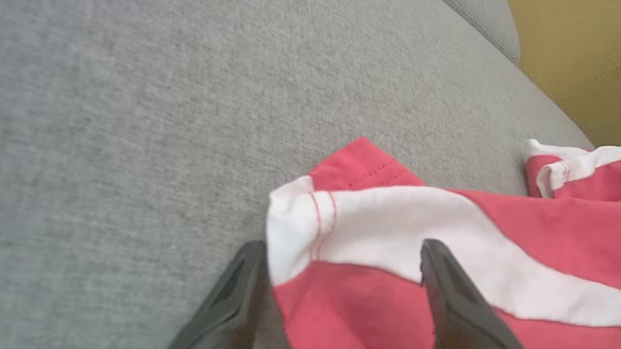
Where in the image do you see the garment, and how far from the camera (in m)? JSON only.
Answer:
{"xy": [509, 300], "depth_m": 0.142}

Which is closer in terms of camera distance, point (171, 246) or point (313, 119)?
point (171, 246)

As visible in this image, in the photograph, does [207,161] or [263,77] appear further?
[263,77]

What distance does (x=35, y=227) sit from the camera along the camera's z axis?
7.5 cm

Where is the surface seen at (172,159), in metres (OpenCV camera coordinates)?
(-0.033, -0.003, 0.099)

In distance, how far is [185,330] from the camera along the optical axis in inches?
2.99

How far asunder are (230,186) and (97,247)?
0.036m

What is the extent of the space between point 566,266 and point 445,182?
68 millimetres

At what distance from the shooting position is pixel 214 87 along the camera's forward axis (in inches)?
4.66

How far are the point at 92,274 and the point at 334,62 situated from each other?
0.124m

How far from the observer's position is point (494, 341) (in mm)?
68

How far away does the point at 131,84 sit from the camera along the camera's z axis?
0.334 feet

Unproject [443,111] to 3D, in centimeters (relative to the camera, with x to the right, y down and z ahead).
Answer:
(7.6, -3.6, 22.3)

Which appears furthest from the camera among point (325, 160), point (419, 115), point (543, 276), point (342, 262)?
point (419, 115)

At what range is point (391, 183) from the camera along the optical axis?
5.45 inches

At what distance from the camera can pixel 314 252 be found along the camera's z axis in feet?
0.350

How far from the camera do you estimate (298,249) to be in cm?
10.1
